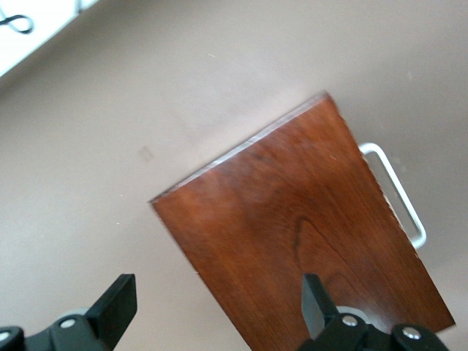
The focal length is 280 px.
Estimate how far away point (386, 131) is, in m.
0.513
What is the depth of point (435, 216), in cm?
53.7
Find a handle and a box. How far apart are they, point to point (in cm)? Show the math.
Handle: at (399, 194), depth ≈ 53.5 cm
Box: at (293, 240), depth ≈ 35.4 cm
Offset in the image plane ≈ 24.4 cm
Depth offset = 53.5 - 35.4 = 18.1 cm
Total distance = √(offset in the image plane² + depth offset²) = √(24.4² + 18.1²) = 30.4 cm
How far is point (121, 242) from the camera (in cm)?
61.4
